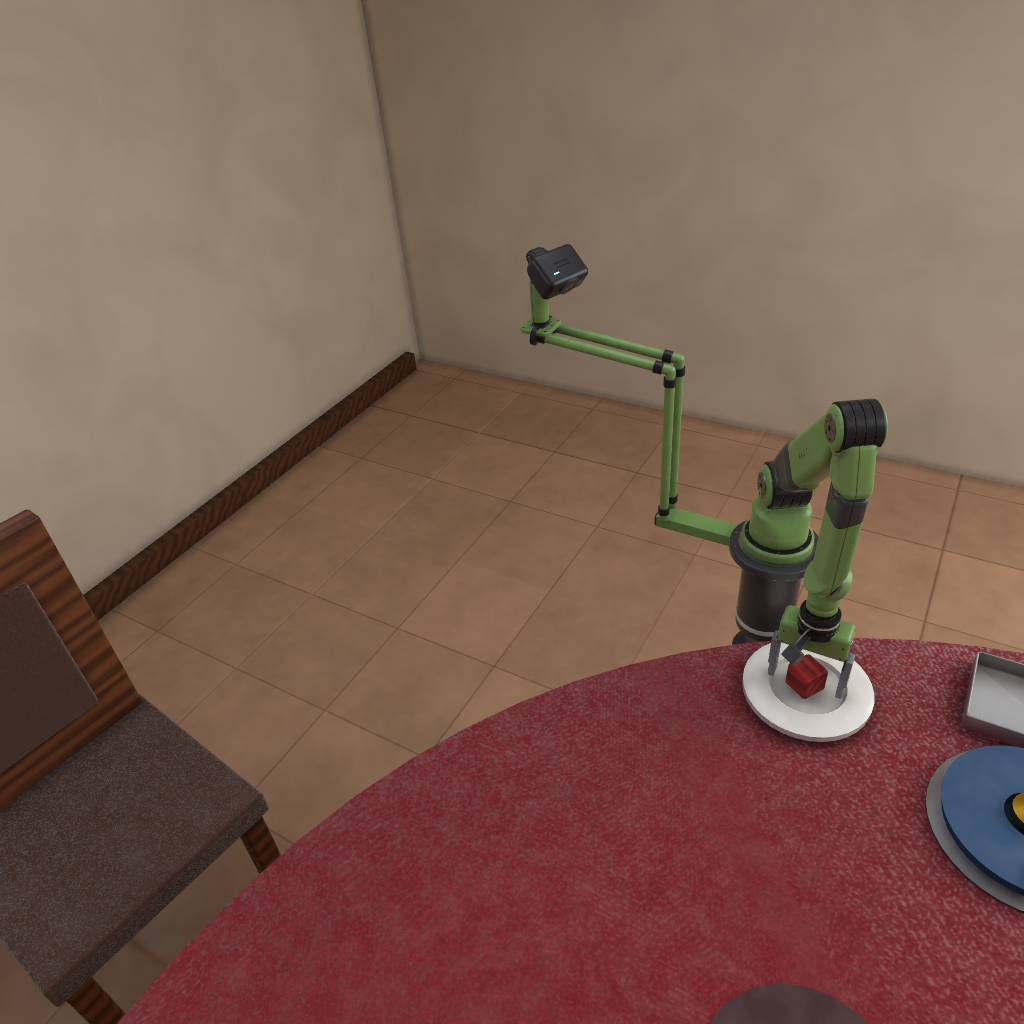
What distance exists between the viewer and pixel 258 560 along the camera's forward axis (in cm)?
308.1

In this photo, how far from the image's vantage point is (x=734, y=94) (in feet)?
9.152

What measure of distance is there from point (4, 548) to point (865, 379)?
2869 millimetres

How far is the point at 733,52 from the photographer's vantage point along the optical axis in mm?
2718

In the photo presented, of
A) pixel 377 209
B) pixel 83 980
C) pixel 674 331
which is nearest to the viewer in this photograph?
pixel 83 980

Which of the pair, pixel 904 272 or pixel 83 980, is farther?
pixel 904 272

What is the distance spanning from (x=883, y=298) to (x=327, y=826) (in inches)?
103.20

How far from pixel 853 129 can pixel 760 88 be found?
337mm

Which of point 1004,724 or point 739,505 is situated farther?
point 739,505

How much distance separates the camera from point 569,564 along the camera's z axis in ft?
9.605

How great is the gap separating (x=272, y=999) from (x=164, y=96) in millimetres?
2658

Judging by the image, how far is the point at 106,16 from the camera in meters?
2.426

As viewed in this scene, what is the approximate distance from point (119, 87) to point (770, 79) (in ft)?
6.827

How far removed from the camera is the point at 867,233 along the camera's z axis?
2.831m

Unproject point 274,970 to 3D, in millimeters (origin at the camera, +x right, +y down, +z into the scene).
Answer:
(-335, 647, 1152)

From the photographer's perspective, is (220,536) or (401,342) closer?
(220,536)

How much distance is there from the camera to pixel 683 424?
141.09 inches

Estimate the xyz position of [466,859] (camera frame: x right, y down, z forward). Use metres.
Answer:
(-0.070, 0.536, 1.259)

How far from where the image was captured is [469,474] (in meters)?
3.413

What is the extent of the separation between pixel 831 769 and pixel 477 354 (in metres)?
3.055

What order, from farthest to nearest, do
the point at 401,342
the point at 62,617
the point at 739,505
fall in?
the point at 401,342
the point at 739,505
the point at 62,617

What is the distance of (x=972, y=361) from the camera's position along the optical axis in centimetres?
289.9

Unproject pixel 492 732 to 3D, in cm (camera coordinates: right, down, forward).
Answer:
(-3.4, 38.9, 144.1)
